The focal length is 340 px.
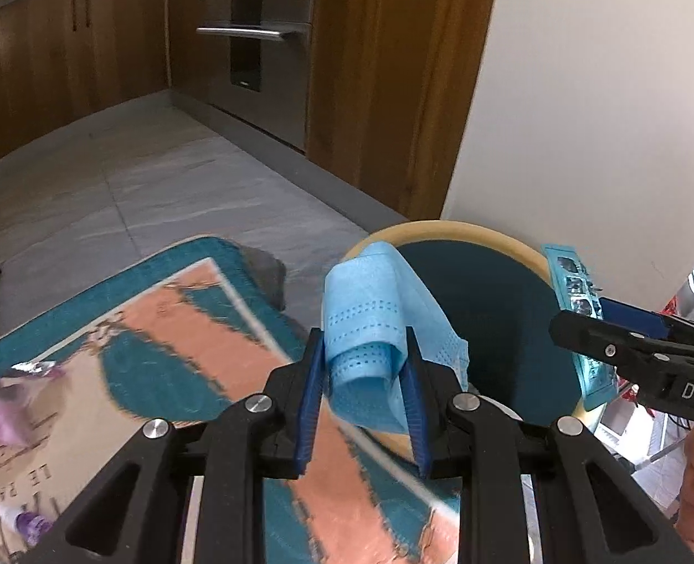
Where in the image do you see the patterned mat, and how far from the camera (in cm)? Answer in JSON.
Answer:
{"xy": [264, 354], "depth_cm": 25.6}

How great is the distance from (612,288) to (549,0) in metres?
0.312

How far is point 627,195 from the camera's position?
0.241 m

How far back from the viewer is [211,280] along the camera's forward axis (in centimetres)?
29.9

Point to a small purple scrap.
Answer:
[29, 526]

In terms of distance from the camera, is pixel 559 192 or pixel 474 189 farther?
pixel 474 189

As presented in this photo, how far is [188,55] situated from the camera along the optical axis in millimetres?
991

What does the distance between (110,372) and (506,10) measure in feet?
1.634

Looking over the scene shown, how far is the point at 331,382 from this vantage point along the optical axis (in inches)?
4.20

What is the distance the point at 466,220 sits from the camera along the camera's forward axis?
410mm

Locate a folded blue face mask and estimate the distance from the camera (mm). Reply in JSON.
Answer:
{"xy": [375, 332], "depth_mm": 104}

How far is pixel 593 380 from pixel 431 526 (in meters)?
0.131

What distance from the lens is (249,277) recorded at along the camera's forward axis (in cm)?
32.0

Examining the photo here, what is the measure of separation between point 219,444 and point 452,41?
1.716ft

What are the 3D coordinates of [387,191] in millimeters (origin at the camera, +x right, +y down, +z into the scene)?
(78, -172, 629)

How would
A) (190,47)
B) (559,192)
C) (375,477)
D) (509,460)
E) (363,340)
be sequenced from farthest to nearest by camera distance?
(190,47)
(559,192)
(375,477)
(363,340)
(509,460)

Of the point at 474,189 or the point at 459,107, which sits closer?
the point at 474,189

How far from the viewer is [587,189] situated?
0.272 m

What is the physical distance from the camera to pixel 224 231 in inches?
28.25

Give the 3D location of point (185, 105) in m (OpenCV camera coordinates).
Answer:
(-0.707, -0.743, 1.202)
